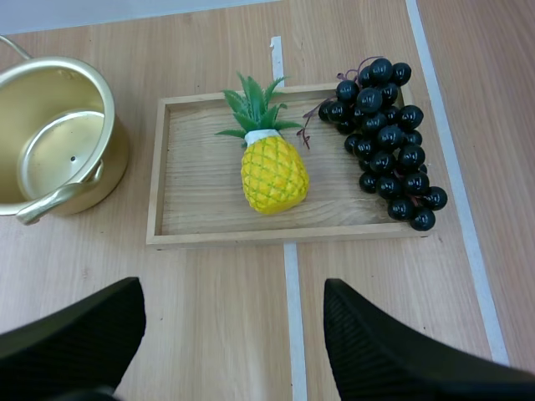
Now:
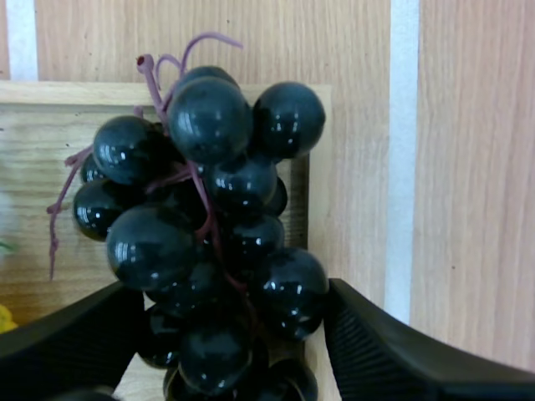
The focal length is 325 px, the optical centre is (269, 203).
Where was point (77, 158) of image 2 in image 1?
[309, 114]
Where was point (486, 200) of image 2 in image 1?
[480, 118]
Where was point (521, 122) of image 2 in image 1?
[485, 89]
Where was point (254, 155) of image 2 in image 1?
[391, 82]
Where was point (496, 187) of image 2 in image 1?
[482, 113]
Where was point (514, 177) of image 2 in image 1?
[489, 109]
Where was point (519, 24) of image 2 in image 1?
[472, 59]
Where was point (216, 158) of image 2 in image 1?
[384, 78]
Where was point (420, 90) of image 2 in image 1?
[439, 83]
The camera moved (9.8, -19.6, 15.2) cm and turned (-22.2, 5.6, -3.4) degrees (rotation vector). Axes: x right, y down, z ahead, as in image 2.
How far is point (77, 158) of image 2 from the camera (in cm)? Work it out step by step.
In image 1: (309, 114)
Lens distortion: small
With the camera's turn undone = (309, 114) rotated by (22.2, -5.6, 3.4) degrees = (292, -42)
Disparity in x = 292 - 77 = 215 px
Pixels from centre = 292 - 269 = 23 px
Depth = (focal length * move right - pixels from centre * move ahead) / disparity = (325 * 9.8 - 23 * 15.2) / 215 = (3185 - 349.6) / 215 = 2835.4 / 215 = 13.2 cm
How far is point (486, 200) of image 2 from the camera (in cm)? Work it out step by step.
In image 1: (480, 118)
Lens distortion: small
With the camera's turn undone = (480, 118) rotated by (22.2, -5.6, 3.4) degrees = (481, -14)
Disparity in y = -14 - 200 = -214 px
Pixels from centre = -14 - 203 = -217 px
Depth = (focal length * move down - pixels from centre * move ahead) / disparity = (325 * (-19.6) - (-217) * 15.2) / (-214) = (-6370 - (-3298.4)) / (-214) = -3071.6 / (-214) = 14.4 cm
